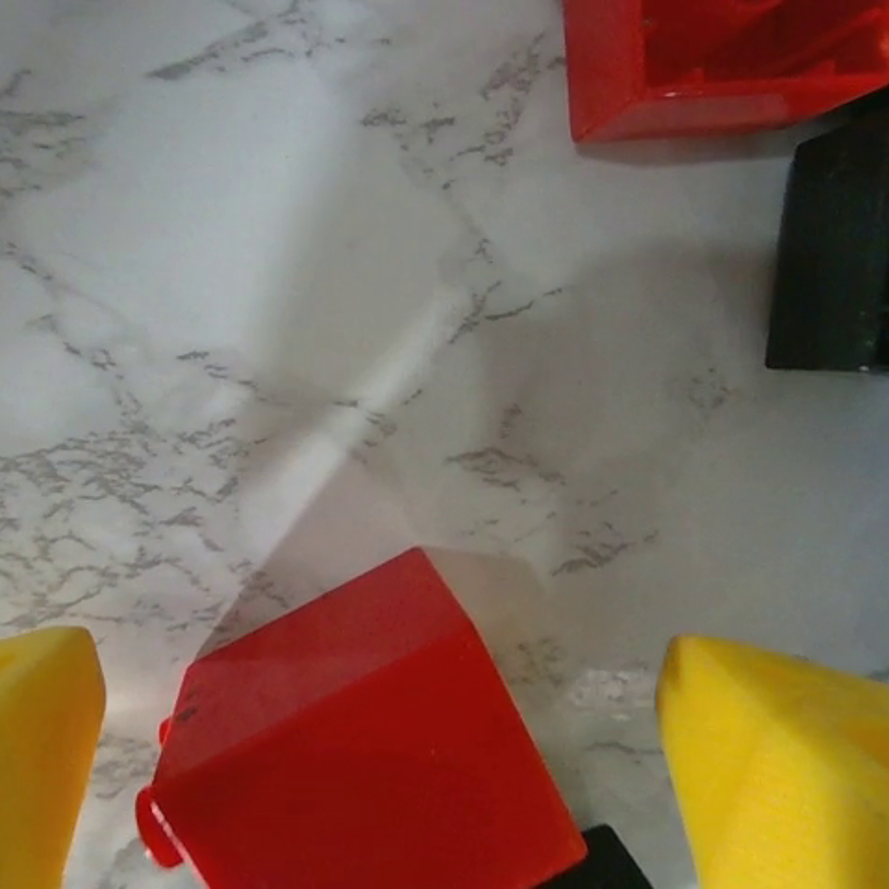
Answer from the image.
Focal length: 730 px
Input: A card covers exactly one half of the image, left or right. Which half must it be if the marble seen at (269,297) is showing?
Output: right
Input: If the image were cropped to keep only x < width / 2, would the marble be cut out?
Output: no
